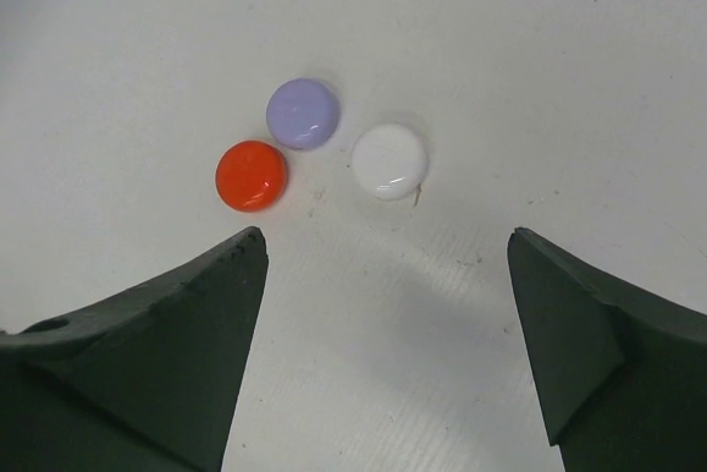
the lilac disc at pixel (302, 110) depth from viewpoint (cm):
31.7
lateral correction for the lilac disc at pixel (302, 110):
left
